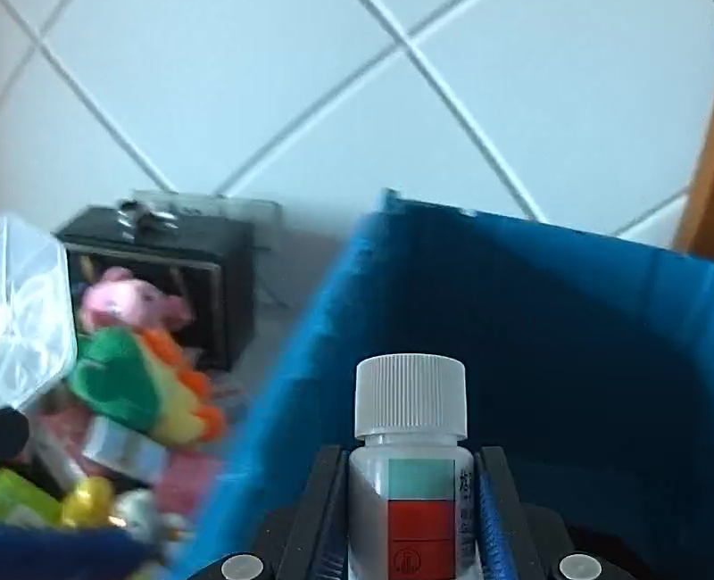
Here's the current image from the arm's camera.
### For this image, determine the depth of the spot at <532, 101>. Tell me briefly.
The depth of the spot at <532, 101> is 716 mm.

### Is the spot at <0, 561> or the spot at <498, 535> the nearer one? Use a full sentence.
Measured from the camera, the closer of the spot at <0, 561> and the spot at <498, 535> is the spot at <498, 535>.

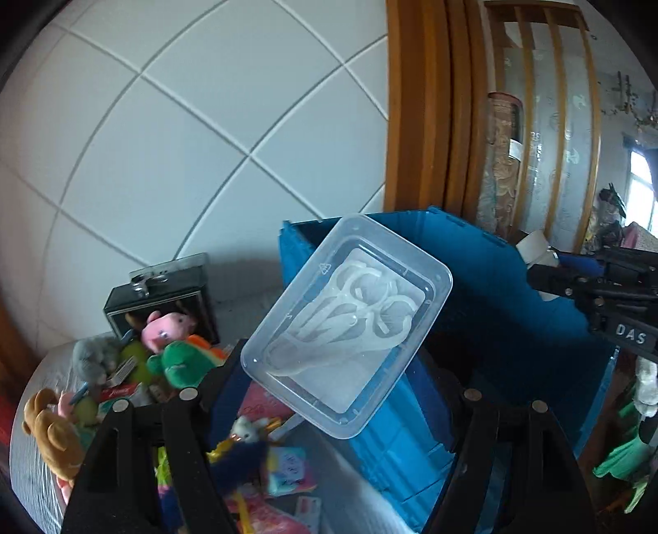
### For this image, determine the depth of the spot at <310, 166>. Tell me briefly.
The depth of the spot at <310, 166> is 686 mm.

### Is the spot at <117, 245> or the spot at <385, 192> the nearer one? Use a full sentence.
Measured from the camera, the closer of the spot at <117, 245> and the spot at <385, 192> is the spot at <117, 245>.

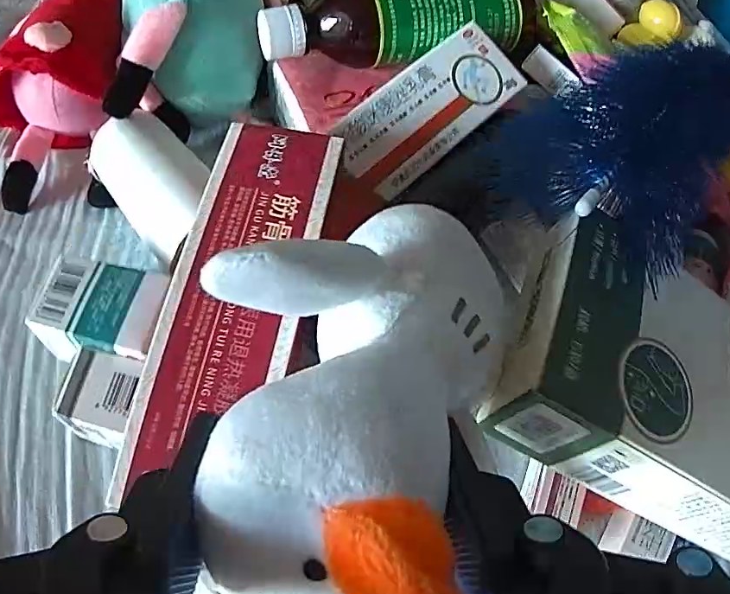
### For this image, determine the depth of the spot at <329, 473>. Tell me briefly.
The depth of the spot at <329, 473> is 86 mm.

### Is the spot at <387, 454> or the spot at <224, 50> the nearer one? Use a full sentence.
Measured from the camera, the closer of the spot at <387, 454> and the spot at <224, 50> is the spot at <387, 454>.

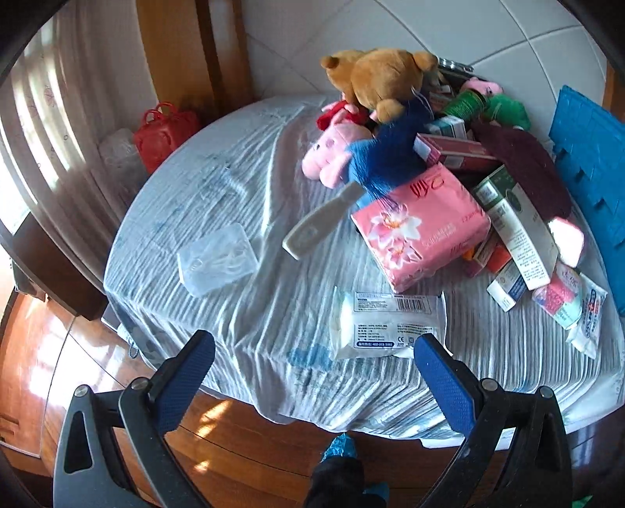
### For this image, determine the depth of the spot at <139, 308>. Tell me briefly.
The depth of the spot at <139, 308> is 248 mm.

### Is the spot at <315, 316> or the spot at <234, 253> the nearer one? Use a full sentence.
Measured from the camera, the closer of the spot at <315, 316> and the spot at <234, 253> is the spot at <315, 316>.

